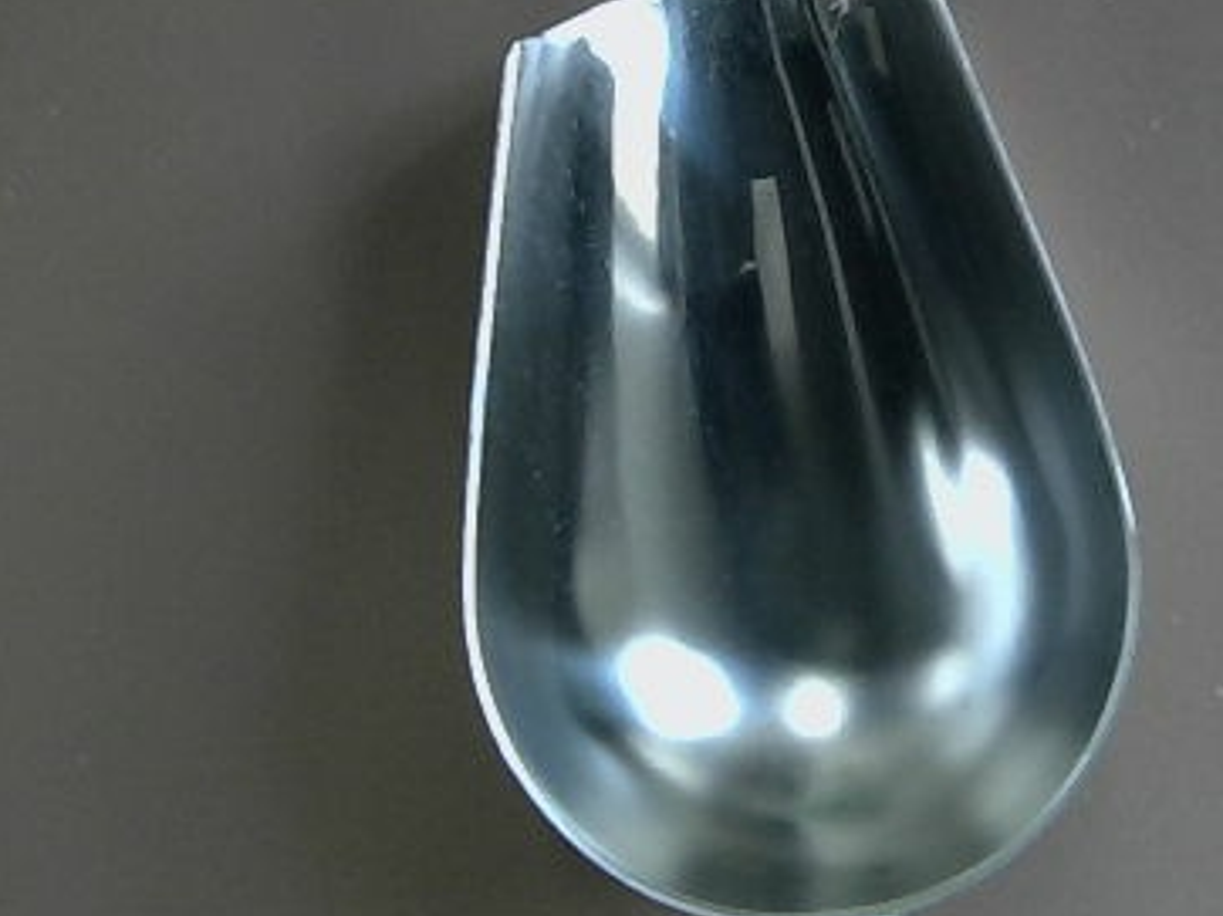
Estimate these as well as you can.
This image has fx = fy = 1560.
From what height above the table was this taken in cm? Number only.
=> 26.8
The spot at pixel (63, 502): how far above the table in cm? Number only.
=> 0.0
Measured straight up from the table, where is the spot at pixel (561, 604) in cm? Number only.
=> 1.5
